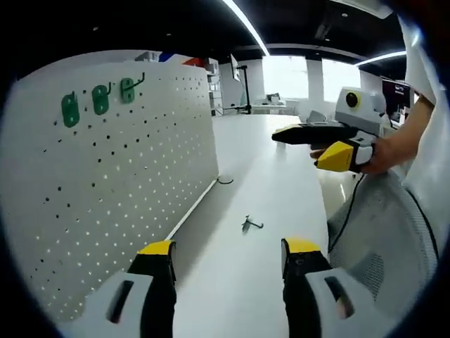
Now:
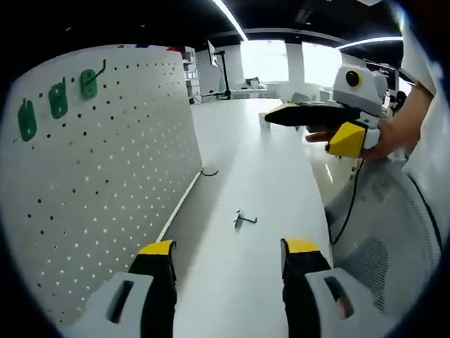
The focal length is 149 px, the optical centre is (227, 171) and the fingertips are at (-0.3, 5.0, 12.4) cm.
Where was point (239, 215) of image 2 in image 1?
[248, 219]
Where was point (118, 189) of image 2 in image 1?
[134, 190]
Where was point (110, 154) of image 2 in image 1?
[140, 152]
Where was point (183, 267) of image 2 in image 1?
[187, 267]
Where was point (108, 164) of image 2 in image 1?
[138, 161]
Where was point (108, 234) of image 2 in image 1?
[118, 229]
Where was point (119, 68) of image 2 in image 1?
[153, 79]
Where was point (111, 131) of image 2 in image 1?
[143, 132]
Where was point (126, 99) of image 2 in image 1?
[158, 107]
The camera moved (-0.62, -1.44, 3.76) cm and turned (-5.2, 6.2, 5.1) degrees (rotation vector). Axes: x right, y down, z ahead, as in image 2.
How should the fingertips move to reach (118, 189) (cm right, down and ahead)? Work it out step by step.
Match in image 1: (134, 190)
Lens distortion: too large to triangulate
Estimated depth ≈ 18.3 cm
Right of the camera ≈ -16.7 cm
Down from the camera ≈ 2.7 cm
From the fingertips = (right, down, depth) - fingertips = (-16.7, 2.7, 18.3) - (-0.3, 5.0, 12.4) = (-16.4, -2.3, 5.9) cm
Is that point where the fingertips would close? no
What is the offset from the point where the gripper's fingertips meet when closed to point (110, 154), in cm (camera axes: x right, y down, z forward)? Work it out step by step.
Match in image 1: (140, 152)
Lens distortion: too large to triangulate
Estimated depth ≈ 16.5 cm
Right of the camera ≈ -16.9 cm
Down from the camera ≈ -2.5 cm
From the fingertips = (right, down, depth) - fingertips = (-16.9, -2.5, 16.5) - (-0.3, 5.0, 12.4) = (-16.6, -7.5, 4.1) cm
Is that point where the fingertips would close? no
